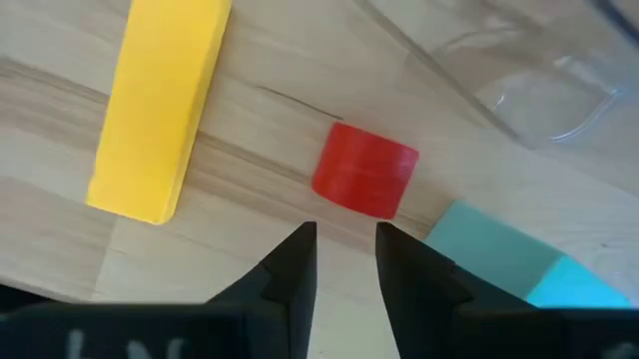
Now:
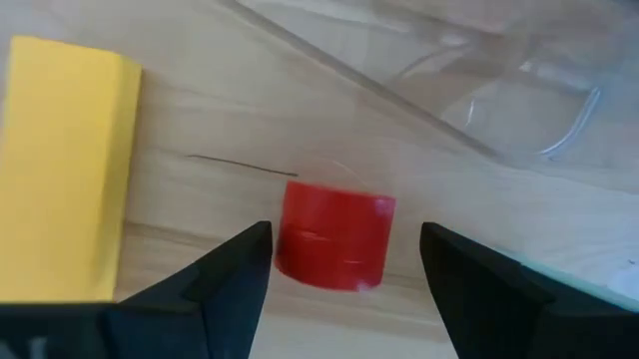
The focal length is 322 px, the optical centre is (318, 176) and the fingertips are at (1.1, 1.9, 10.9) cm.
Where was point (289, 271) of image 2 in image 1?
[326, 194]
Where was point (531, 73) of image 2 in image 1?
[563, 69]
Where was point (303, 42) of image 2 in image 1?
[370, 6]
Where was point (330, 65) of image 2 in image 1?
[387, 29]
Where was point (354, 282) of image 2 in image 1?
[376, 211]
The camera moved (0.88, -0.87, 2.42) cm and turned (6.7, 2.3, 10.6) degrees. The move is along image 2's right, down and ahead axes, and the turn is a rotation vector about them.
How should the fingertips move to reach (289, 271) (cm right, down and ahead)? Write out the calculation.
Match in image 1: (326, 194)
Lens distortion: small
Corrected for the turn = (326, 194) rotated by (-6.7, -2.3, -10.6) degrees = (320, 231)
Shift in y = 231 − 271 = -40 px
Pixels from centre = 231 − 176 = 55 px
Depth = (focal length × move down − pixels from centre × move ahead) / shift = (322 × (-0.87) − 55 × 2.42) / (-40) = (-280.14 − 133.1) / (-40) = -413.24 / (-40) = 10.3 cm
Right of the camera = (x − centre x) × depth / focal length = (289 − 318) × 10.3 / 322 = -0.9 cm
Down from the camera = (y − centre y) × depth / focal length = (271 − 176) × 10.3 / 322 = 3.0 cm
Offset = (right, down, depth) − fingertips = (-0.9, 3.0, 10.3) − (1.1, 1.9, 10.9) = (-2.0, 1.1, -0.6) cm
Would the fingertips close on that exact spot? yes
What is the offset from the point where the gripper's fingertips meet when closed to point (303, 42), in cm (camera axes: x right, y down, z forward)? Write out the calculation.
Match in image 1: (370, 6)
Lens distortion: small
Corrected for the turn = (370, 6) rotated by (-6.7, -2.3, -10.6) degrees = (328, 47)
Shift in x = 328 − 303 = 25 px
Pixels from centre = 328 − 318 = 10 px
Depth = (focal length × move right − pixels from centre × move ahead) / shift = (322 × 0.88 − 10 × 2.42) / 25 = (283.36 − 24.2) / 25 = 259.16 / 25 = 10.4 cm
Right of the camera = (x − centre x) × depth / focal length = (303 − 318) × 10.4 / 322 = -0.5 cm
Down from the camera = (y − centre y) × depth / focal length = (42 − 176) × 10.4 / 322 = -4.3 cm
Offset = (right, down, depth) − fingertips = (-0.5, -4.3, 10.4) − (1.1, 1.9, 10.9) = (-1.6, -6.2, -0.5) cm
Would the fingertips close on that exact spot? no
